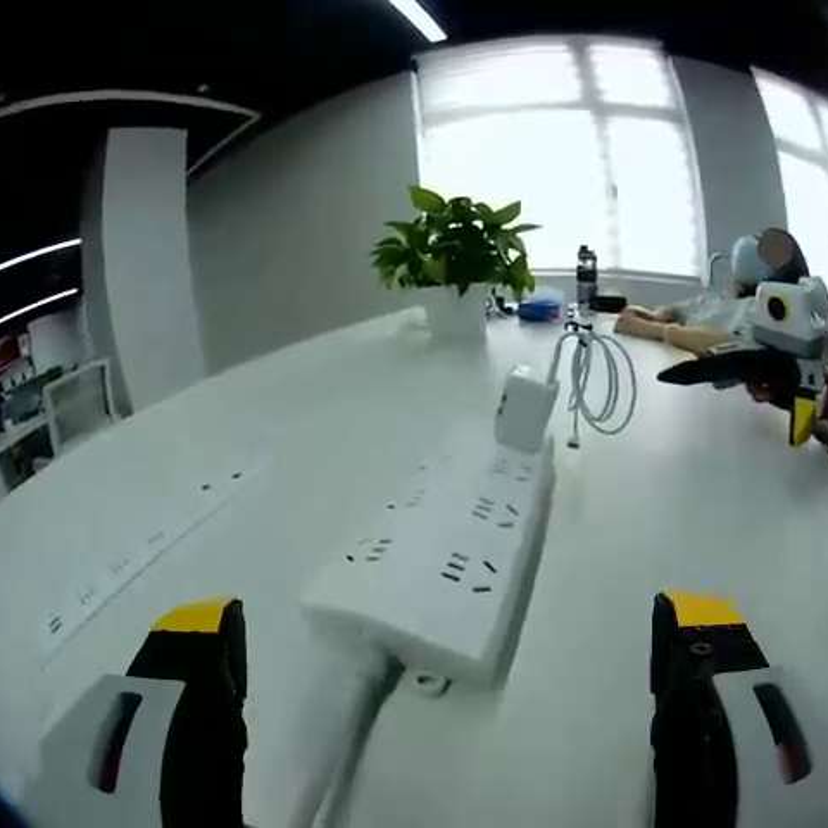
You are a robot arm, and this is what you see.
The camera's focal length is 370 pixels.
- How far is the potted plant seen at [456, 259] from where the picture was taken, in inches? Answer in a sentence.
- From where the picture was taken, the potted plant seen at [456, 259] is about 26.4 inches away.
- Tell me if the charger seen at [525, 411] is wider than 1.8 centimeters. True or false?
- True
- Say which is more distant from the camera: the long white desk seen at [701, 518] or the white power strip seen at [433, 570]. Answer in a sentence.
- Of the long white desk seen at [701, 518] and the white power strip seen at [433, 570], the more distant from the viewpoint is the long white desk.
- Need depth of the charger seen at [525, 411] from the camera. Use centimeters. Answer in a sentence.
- From the lens, the charger seen at [525, 411] is about 24.3 centimeters away.
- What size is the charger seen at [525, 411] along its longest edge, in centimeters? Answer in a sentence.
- The span of the charger seen at [525, 411] along its longest direction is 5.4 centimeters.
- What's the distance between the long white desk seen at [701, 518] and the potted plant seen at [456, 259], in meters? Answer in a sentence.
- The real-world distance between the long white desk seen at [701, 518] and the potted plant seen at [456, 259] is approximately 0.639 meters.
